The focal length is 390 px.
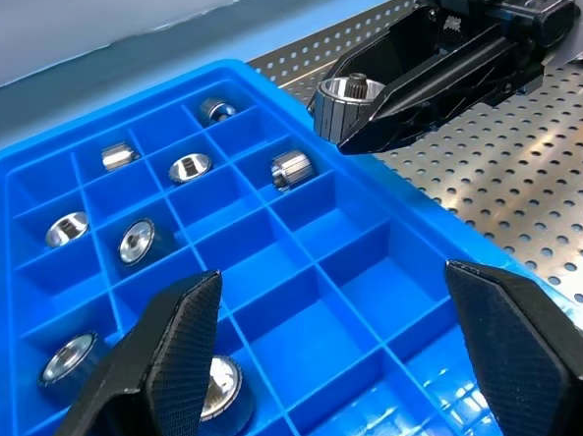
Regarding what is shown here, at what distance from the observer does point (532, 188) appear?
32.9cm

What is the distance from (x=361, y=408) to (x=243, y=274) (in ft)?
0.368

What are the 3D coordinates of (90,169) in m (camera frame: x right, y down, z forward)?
(-0.159, -0.039, 0.310)

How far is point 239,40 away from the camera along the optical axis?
22.58 inches

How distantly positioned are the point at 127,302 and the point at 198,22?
450 millimetres

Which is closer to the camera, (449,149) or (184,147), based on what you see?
(184,147)

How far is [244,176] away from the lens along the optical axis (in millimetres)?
286

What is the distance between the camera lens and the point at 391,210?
223 mm

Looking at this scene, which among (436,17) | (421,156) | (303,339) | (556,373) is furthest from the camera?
(421,156)

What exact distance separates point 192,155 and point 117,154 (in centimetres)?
5.9

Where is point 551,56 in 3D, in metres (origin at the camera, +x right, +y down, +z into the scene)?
(0.109, -0.068, 0.161)

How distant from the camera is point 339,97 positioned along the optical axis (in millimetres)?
170

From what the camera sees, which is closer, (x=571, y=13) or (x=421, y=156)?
(x=571, y=13)

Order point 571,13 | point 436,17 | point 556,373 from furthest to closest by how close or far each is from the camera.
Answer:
1. point 436,17
2. point 571,13
3. point 556,373

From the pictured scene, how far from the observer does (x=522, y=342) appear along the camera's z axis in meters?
0.069

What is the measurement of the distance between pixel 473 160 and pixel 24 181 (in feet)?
1.238

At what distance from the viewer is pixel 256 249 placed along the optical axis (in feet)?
0.884

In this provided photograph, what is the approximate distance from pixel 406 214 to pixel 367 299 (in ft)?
0.206

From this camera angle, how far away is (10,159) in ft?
0.934

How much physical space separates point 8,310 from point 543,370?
0.788ft

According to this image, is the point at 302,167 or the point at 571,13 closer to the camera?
the point at 571,13

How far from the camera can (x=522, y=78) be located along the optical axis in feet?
0.519

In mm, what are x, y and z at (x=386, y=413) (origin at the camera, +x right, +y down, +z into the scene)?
(49, 101, 196)
